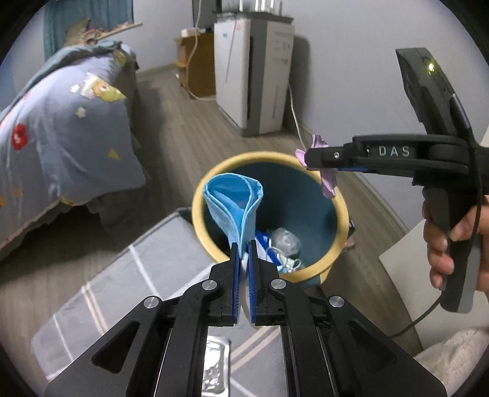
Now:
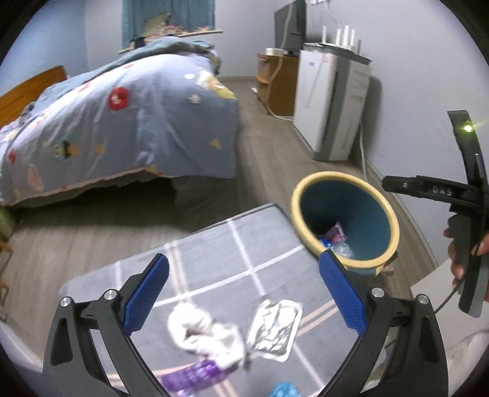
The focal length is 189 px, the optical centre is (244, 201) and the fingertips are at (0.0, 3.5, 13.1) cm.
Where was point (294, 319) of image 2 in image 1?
[221, 356]
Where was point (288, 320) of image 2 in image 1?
[214, 359]
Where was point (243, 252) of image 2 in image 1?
[150, 283]
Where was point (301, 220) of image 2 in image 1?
[204, 232]
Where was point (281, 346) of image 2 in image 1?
[215, 385]
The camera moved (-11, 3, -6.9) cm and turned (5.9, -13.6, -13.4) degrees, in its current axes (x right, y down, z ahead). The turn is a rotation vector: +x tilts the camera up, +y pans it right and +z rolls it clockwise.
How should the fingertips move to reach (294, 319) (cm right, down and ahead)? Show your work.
Same point in image 1: (221, 356)
Lens distortion: too large to triangulate
Depth ≈ 23.4 cm
Right of the camera ≈ 7.4 cm
Down from the camera ≈ 17.6 cm
From the fingertips = (right, down, depth) − fingertips = (7.4, 17.6, 23.4) − (0.0, 3.5, 13.1) = (7.4, 14.1, 10.3) cm
Between the fingers? no
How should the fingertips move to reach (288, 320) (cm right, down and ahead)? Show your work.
Same point in image 1: (214, 359)
Lens distortion: too large to triangulate
Depth ≈ 23.3 cm
Right of the camera ≈ 6.4 cm
Down from the camera ≈ 17.6 cm
From the fingertips = (right, down, depth) − fingertips = (6.4, 17.6, 23.3) − (0.0, 3.5, 13.1) = (6.4, 14.1, 10.2) cm
Between the fingers? no
